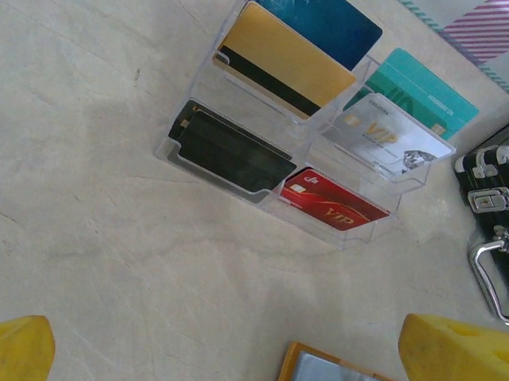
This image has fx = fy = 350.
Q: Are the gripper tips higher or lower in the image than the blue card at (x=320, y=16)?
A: Lower
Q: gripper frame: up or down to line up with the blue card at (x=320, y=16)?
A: Up
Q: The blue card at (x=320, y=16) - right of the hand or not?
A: Yes
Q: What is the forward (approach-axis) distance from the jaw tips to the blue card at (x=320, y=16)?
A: ~17.3 cm
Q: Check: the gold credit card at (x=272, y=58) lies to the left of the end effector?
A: No
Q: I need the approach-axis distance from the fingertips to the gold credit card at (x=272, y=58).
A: ~17.9 cm
